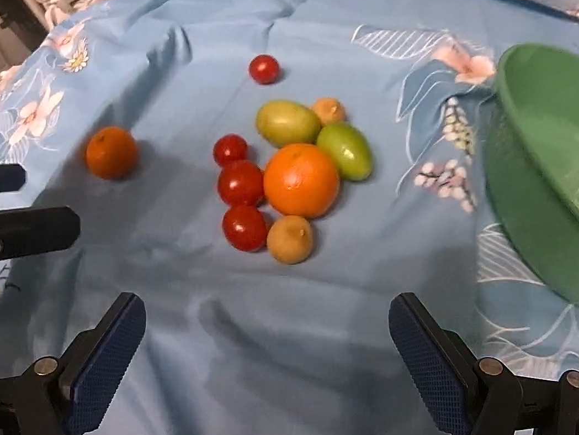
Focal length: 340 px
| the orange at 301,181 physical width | 4.3 centimeters |
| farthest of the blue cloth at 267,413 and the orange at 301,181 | The orange |
